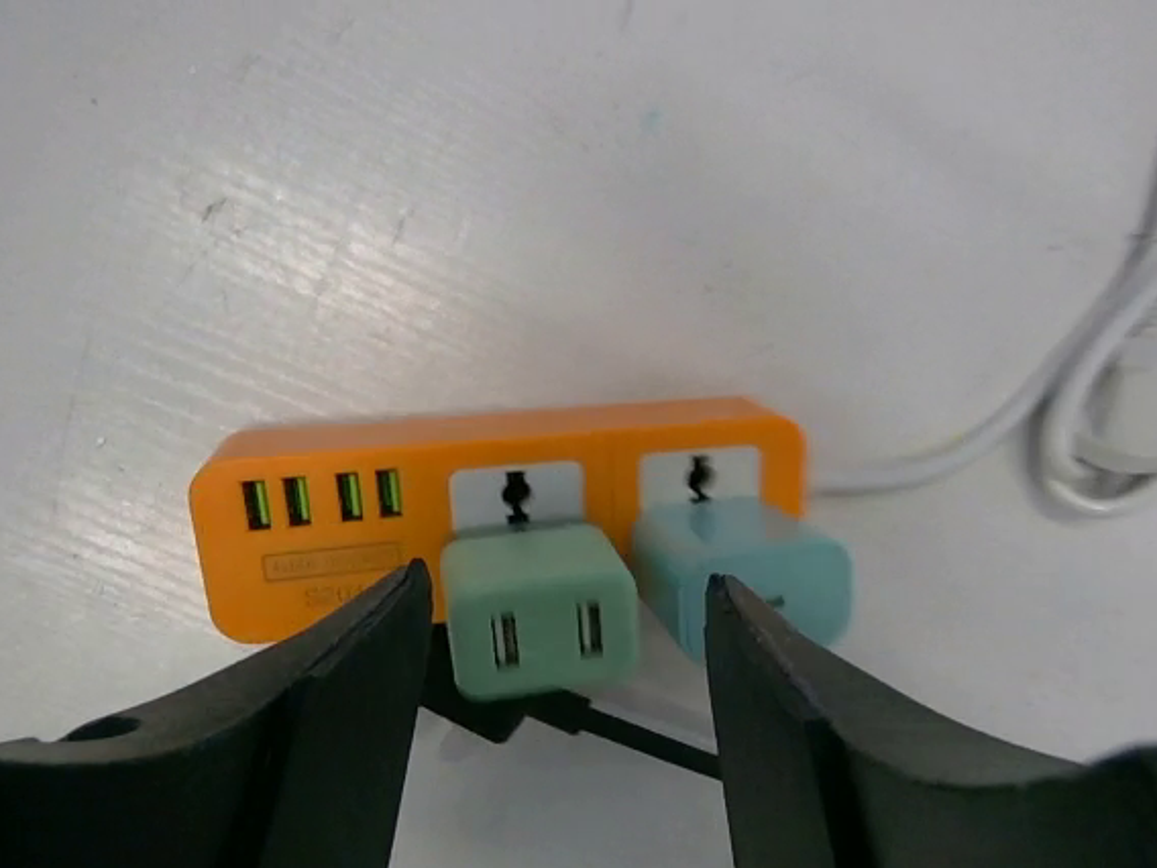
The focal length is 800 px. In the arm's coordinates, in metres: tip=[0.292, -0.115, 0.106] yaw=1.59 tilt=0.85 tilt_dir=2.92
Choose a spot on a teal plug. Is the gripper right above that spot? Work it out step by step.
Teal plug: pixel (542, 602)
Spot straight below the gripper: (547, 571)
Gap right in the image ≈ -0.001 m
Gap up in the image ≈ -0.006 m
Image right, in the arm's axes = (cos(yaw), sin(yaw)) = (cos(1.59), sin(1.59)) = (-0.019, 1.000)
Image up, in the arm's axes = (-sin(yaw), cos(yaw)) = (-1.000, -0.019)
Move = gap right × image right + gap up × image up = -0.001 × (-0.019, 1.000) + (-0.006) × (-1.000, -0.019) = (0.006, -0.001) m
Goal = tip + move = (0.292, -0.115) + (0.006, -0.001) = (0.298, -0.116) m
Length of the move = √(0.006² + (-0.001)²) = 0.006 m
Lined up (within 0.02 m)? 0.006 < 0.02, so yes
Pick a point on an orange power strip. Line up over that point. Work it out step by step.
Orange power strip: pixel (306, 510)
Spot straight below the gripper: (547, 571)
Gap right in the image ≈ -0.053 m
Gap up in the image ≈ 0.010 m
Image right, in the arm's axes = (cos(yaw), sin(yaw)) = (cos(1.59), sin(1.59)) = (-0.019, 1.000)
Image up, in the arm's axes = (-sin(yaw), cos(yaw)) = (-1.000, -0.019)
Move = gap right × image right + gap up × image up = -0.053 × (-0.019, 1.000) + 0.010 × (-1.000, -0.019) = (-0.009, -0.053) m
Goal = tip + move = (0.292, -0.115) + (-0.009, -0.053) = (0.283, -0.168) m
Length of the move = √((-0.009)² + (-0.053)²) = 0.054 m
Lined up to begin with (within 0.02 m)? 0.054 ≥ 0.02, so no
